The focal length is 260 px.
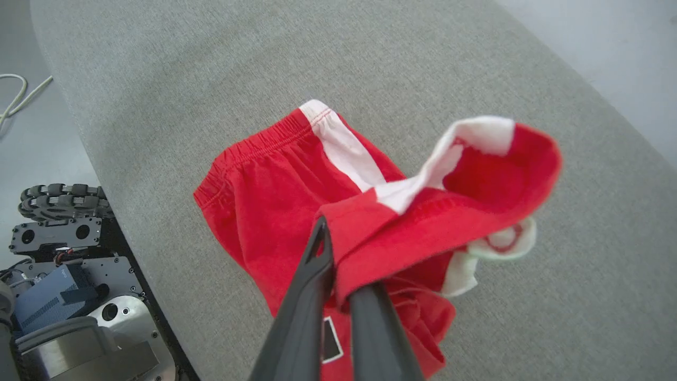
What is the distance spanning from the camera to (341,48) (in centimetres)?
26.5

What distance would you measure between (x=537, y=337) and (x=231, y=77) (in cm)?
34.7

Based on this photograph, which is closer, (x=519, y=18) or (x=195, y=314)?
(x=195, y=314)

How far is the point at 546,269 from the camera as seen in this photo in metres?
0.208

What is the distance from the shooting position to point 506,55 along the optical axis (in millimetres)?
283

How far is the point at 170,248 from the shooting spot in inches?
9.18

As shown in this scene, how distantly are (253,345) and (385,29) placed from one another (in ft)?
1.073

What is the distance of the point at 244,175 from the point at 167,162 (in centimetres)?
10.9

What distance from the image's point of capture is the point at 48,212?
414 millimetres

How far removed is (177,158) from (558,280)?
349mm

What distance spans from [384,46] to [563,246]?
24.9 centimetres

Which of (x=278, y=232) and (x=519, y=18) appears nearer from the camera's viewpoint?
(x=278, y=232)

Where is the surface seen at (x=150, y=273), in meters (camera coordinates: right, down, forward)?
(-0.170, 0.077, 0.234)

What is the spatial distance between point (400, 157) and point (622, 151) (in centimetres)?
24.1

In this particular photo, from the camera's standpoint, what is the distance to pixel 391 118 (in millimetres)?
242

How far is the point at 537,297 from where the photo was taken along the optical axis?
0.201 metres

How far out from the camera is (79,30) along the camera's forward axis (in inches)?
11.58

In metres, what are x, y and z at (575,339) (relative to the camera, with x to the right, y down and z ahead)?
(0.186, 0.117, 0.193)

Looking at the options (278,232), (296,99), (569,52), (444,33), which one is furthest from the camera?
(569,52)

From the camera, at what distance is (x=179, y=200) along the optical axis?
0.237 meters

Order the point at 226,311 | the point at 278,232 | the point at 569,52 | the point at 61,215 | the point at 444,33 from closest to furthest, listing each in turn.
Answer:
the point at 278,232 < the point at 226,311 < the point at 444,33 < the point at 569,52 < the point at 61,215

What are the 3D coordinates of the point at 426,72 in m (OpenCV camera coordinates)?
(0.090, -0.118, 0.261)

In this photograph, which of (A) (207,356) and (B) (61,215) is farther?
(B) (61,215)
